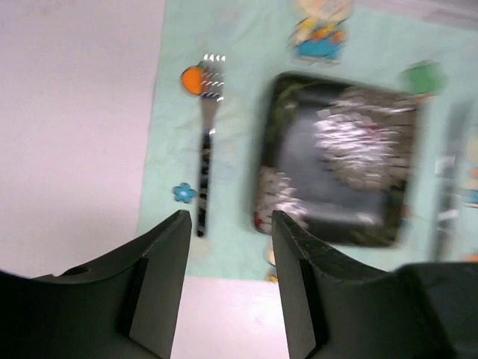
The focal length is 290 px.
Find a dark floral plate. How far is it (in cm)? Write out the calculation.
Position in the image: (337, 157)
Endpoints: (262, 150), (408, 173)
Apparent size = √((408 − 262)² + (173 − 150)²) = 148 px
Physical size ≈ 21.0 cm
Distance from the camera = focal length × physical size ÷ apparent size = 290 × 21.0 ÷ 148 = 41.1 cm
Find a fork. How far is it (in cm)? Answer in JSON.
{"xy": [213, 76], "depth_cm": 38.7}
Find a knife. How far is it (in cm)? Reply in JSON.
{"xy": [447, 164], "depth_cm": 43.3}
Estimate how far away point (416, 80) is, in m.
0.428
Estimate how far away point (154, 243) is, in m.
0.097
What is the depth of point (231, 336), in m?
0.388
